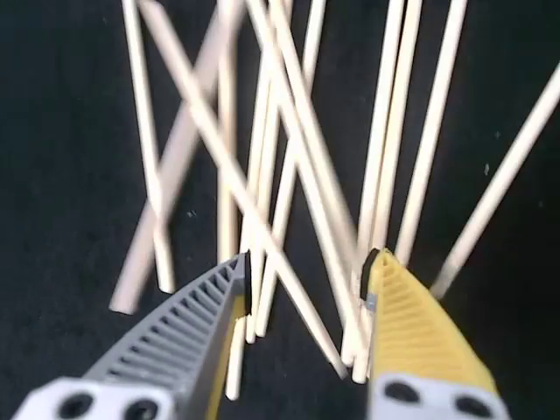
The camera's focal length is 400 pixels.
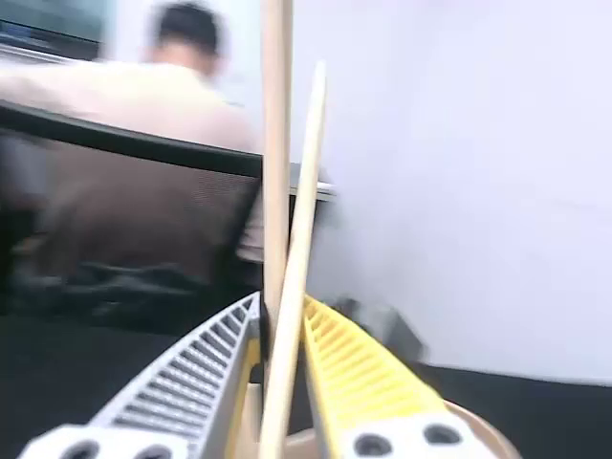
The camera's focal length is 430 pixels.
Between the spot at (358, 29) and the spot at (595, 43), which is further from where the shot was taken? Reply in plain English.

Of the spot at (595, 43) and the spot at (358, 29), the one farther from the camera is the spot at (358, 29).

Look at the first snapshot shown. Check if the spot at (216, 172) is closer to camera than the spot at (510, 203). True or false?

false

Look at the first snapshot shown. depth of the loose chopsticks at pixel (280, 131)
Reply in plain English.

Relative to the camera, the loose chopsticks at pixel (280, 131) sits at a depth of 17.0 centimeters.

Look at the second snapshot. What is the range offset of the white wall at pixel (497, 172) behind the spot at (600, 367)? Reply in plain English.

The white wall at pixel (497, 172) is more remote from the camera than the spot at (600, 367) by 36.2 centimeters.

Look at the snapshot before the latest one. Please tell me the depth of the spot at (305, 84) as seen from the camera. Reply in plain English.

The range from the camera to the spot at (305, 84) is 17.1 centimeters.

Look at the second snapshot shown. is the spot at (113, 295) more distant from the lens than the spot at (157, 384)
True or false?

true

